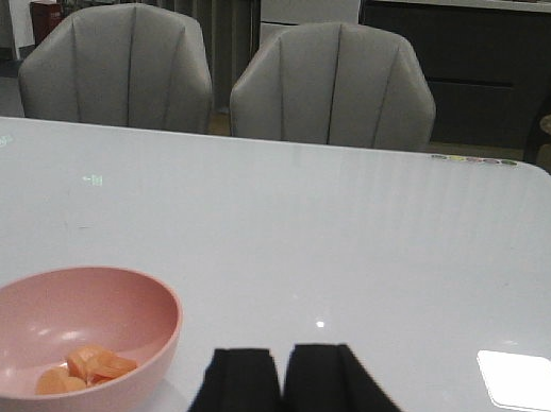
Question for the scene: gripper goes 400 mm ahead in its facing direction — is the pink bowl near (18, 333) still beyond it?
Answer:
No.
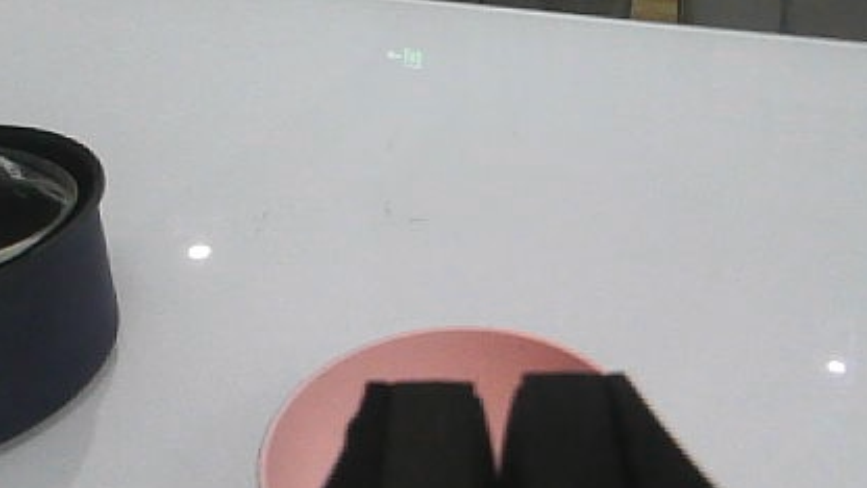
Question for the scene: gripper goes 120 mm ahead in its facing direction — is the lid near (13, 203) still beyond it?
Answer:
Yes.
